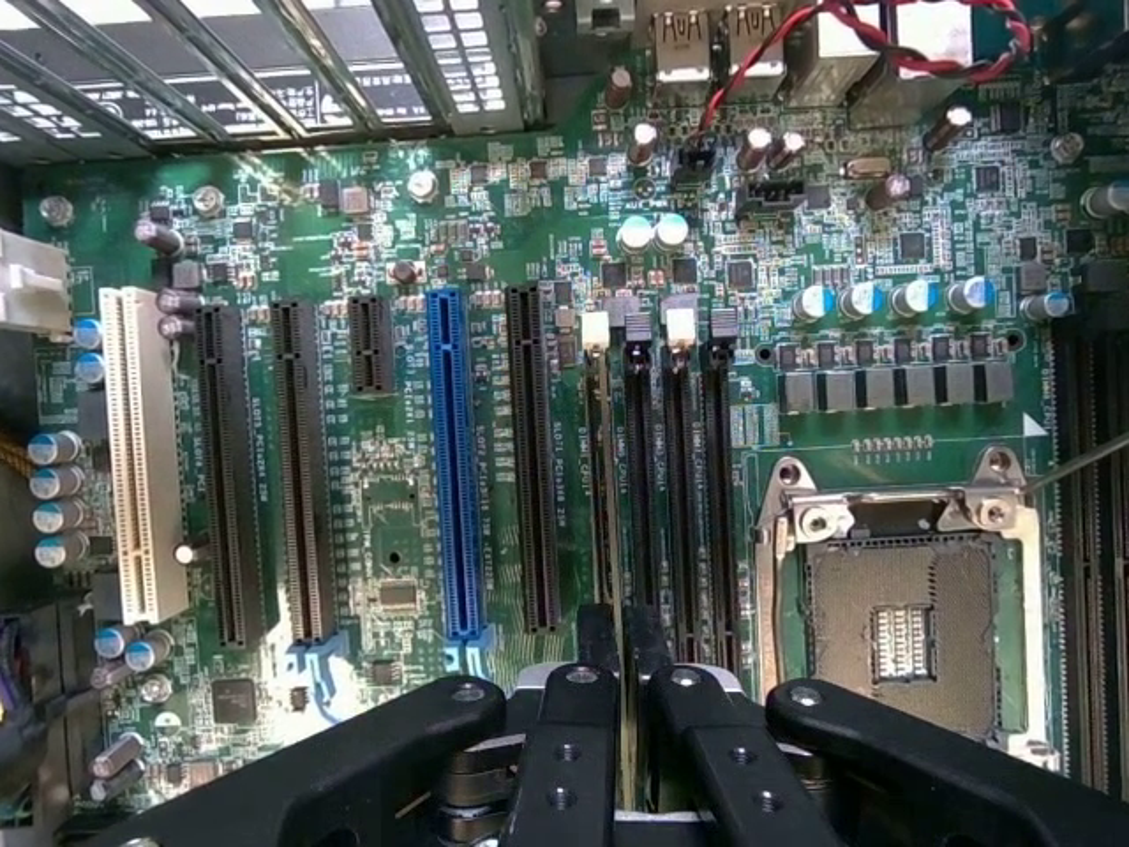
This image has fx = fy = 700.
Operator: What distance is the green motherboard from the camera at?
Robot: 0.181m
